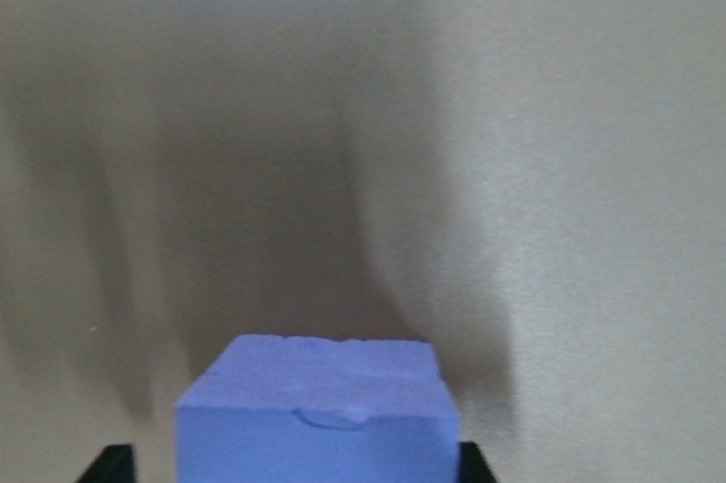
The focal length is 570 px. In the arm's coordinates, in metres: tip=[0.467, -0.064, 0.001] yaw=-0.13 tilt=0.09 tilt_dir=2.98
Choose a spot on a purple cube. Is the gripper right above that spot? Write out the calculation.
Purple cube: at (316, 467)
Where the gripper would land: (293, 455)
Gap right in the picture ~ 0.013 m
Gap up in the picture ~ 0.023 m, ignoring height (the point only appears below the landing spot because of the viewpoint)
Picture right, in the arm's axes = (cos(yaw), sin(yaw)) = (cos(-0.13), sin(-0.13)) = (0.992, -0.130)
Picture up, in the arm's axes = (-sin(yaw), cos(yaw)) = (0.130, 0.992)
Move = gap right * picture right + gap up * picture up = 0.013 * (0.992, -0.130) + 0.023 * (0.130, 0.992) = (0.016, 0.021) m
Target = tip + move = (0.467, -0.064) + (0.016, 0.021) = (0.483, -0.043) m
Distance to move = sqrt(0.016**2 + 0.021**2) = 0.026 m
Lined up (within 0.02 m)? 0.026 >= 0.02, so no
